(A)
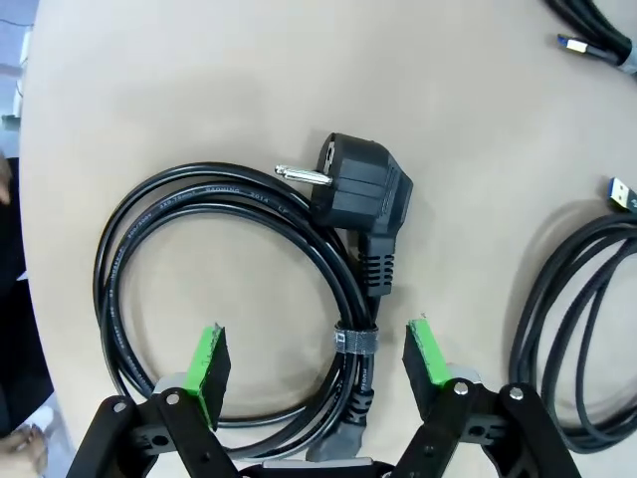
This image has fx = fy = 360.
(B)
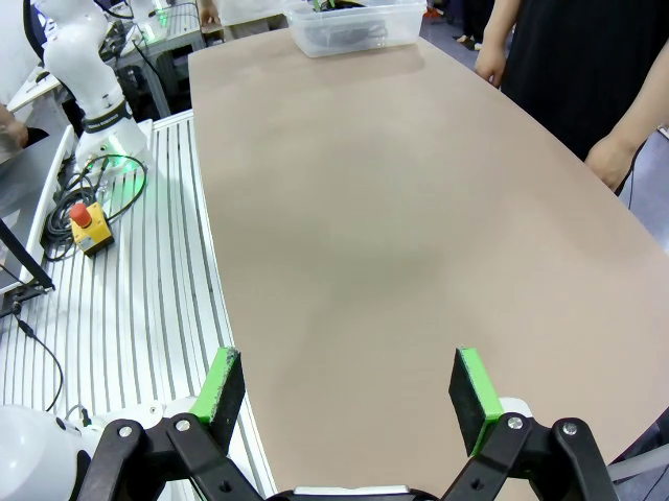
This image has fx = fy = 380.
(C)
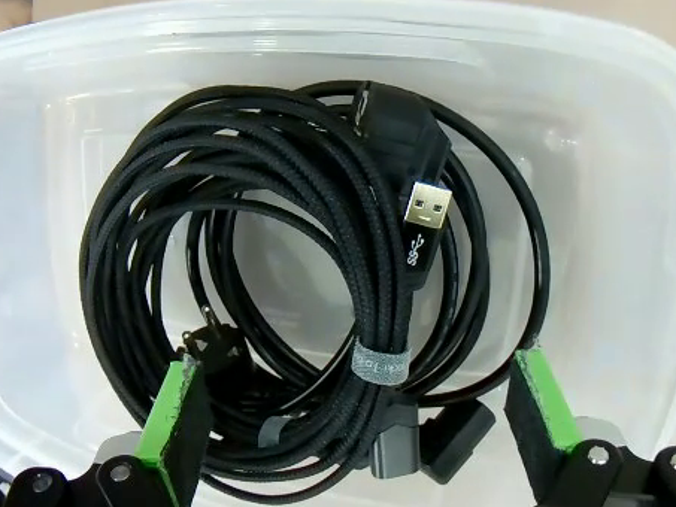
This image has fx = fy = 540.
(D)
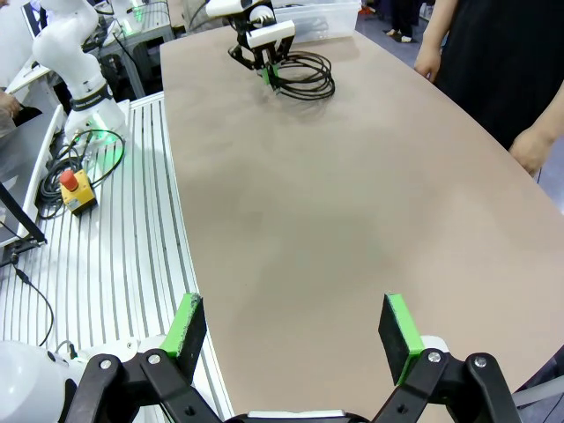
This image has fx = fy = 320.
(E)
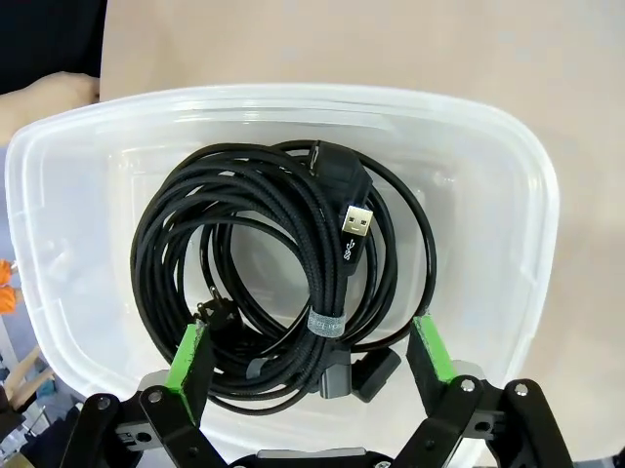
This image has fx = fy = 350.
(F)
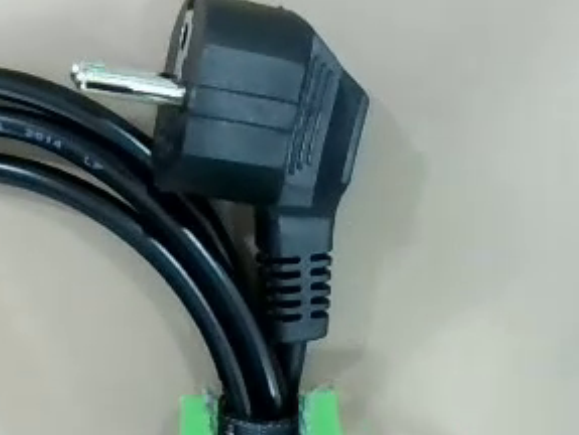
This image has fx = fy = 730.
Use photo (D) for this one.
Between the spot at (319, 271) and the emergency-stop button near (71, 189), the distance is 60.2 cm.
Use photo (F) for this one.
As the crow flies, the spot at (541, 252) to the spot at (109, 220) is 9.1 cm.
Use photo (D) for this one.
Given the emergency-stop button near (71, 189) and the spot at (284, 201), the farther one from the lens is the emergency-stop button near (71, 189).
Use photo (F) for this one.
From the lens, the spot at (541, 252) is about 15.2 cm away.
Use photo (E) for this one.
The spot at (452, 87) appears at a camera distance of 20.8 cm.
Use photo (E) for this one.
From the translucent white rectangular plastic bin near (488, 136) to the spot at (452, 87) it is 11.5 cm.
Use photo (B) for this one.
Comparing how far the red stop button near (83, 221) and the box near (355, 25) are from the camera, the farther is the box.
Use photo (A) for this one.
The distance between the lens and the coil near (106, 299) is 17.5 cm.
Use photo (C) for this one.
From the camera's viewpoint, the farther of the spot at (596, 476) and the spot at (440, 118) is the spot at (440, 118).
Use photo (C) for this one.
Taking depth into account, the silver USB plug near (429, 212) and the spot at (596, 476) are 11.2 cm apart.
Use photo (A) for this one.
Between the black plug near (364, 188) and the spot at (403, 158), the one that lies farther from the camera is the spot at (403, 158).
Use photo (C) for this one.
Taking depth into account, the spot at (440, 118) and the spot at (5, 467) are 27.5 cm apart.
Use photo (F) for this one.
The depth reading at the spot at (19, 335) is 15.8 cm.
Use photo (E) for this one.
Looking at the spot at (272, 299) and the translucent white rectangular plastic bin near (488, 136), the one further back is the spot at (272, 299).
